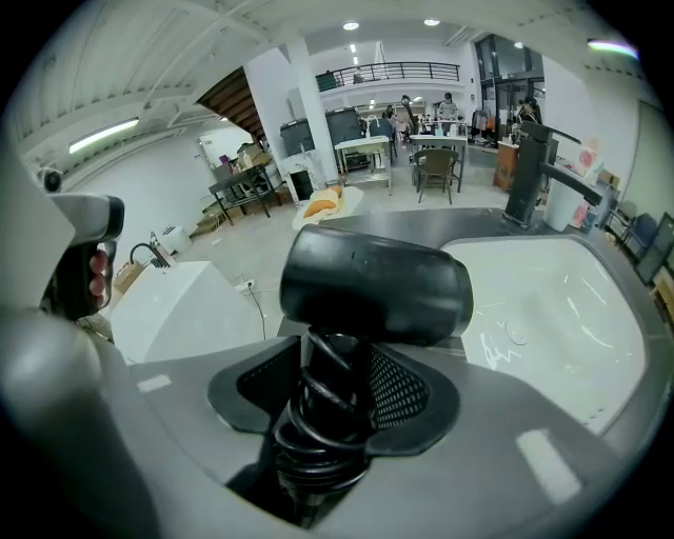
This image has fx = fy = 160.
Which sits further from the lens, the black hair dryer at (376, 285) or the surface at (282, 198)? It would be the surface at (282, 198).
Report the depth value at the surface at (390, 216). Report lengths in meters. Approximately 0.285 meters.
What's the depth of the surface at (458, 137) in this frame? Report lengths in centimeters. Roughly 145.7 centimeters.
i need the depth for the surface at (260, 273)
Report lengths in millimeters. The camera is 1548 millimeters from the surface at (260, 273).
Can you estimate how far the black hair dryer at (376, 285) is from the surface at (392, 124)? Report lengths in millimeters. I'd say 3293 millimeters.
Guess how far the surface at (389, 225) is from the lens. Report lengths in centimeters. Estimated at 26.6 centimeters.
